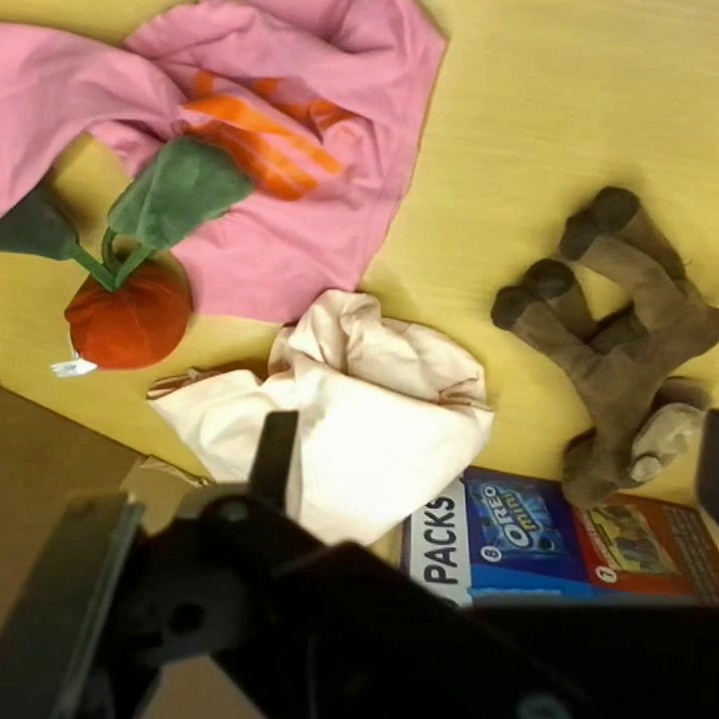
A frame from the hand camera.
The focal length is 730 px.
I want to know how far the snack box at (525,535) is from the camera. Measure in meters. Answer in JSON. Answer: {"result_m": 0.532}
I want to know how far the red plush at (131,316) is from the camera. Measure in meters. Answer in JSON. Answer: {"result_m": 0.481}
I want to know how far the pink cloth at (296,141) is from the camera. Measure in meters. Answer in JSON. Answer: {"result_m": 0.459}
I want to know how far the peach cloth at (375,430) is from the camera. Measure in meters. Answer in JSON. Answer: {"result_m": 0.508}
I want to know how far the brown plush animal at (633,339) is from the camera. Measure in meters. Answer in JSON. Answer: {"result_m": 0.477}
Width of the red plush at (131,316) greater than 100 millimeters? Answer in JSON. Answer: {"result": false}
